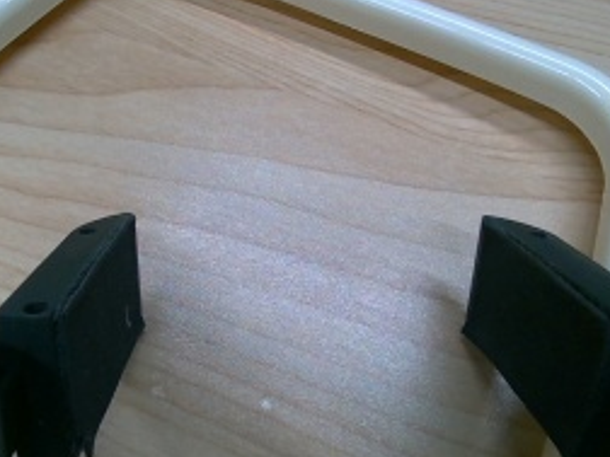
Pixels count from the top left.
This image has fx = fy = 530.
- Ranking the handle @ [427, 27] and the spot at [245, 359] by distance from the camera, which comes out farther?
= handle @ [427, 27]
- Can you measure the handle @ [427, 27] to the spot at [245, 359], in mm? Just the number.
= 92
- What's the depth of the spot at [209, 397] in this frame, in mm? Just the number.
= 99
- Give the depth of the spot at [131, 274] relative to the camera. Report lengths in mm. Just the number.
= 86
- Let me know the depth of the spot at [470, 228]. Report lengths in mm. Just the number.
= 120
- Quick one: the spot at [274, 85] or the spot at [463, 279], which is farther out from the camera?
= spot at [274, 85]
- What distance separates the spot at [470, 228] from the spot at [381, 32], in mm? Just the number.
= 57
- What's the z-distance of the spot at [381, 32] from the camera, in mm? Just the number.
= 138
